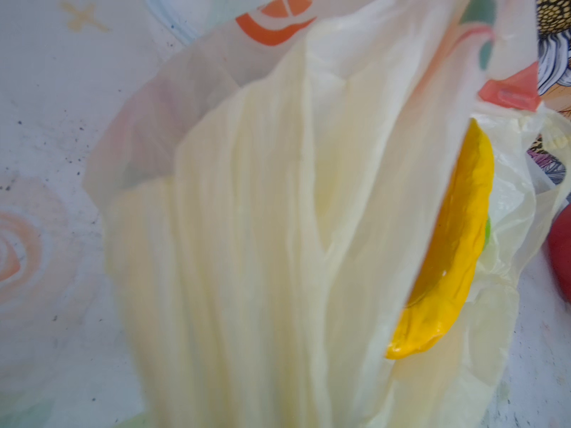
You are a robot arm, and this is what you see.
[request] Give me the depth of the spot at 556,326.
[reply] About 415 mm
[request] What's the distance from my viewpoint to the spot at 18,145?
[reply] About 119 mm
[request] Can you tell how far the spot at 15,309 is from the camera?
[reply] About 109 mm
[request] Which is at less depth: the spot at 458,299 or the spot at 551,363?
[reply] The spot at 458,299
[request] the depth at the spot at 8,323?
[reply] About 108 mm
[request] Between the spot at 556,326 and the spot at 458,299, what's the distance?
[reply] About 489 mm
